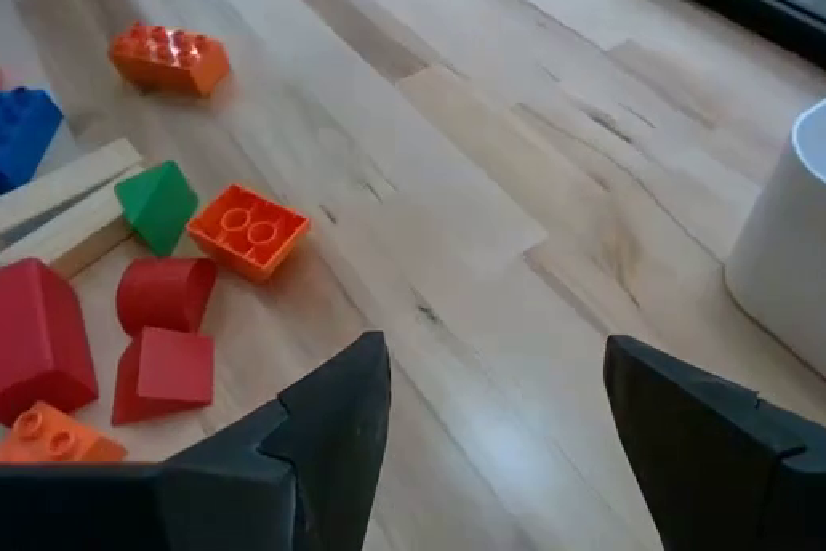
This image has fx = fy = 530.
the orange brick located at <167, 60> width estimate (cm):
3.6
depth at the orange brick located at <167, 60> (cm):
31.2
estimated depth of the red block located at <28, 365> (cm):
19.0
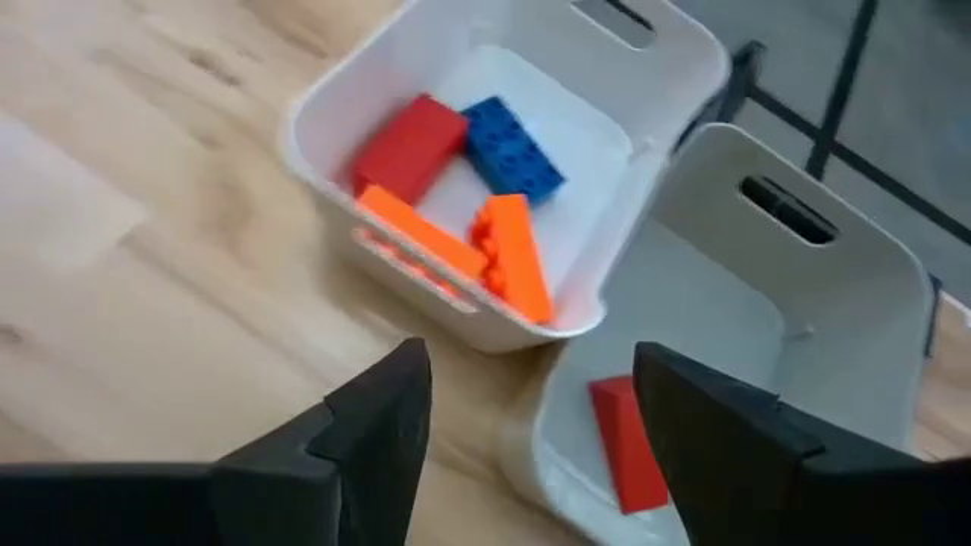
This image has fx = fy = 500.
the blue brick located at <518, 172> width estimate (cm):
3.5
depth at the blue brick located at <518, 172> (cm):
27.1
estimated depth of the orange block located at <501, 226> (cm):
24.2
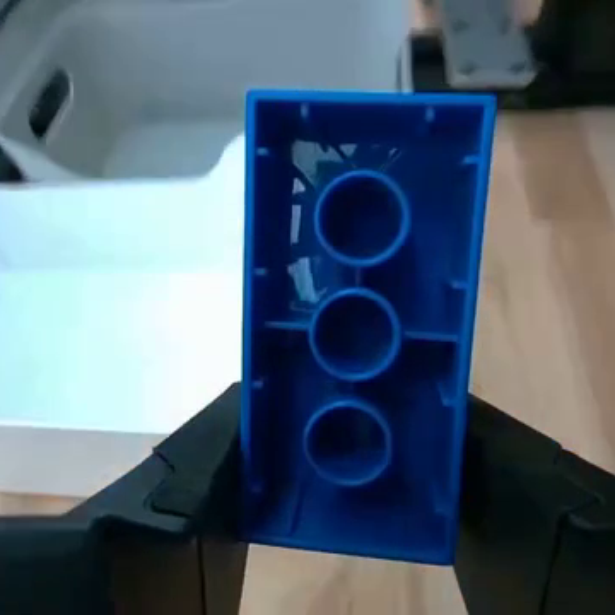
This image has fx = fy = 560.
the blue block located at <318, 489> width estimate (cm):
3.0
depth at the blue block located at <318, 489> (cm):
8.2
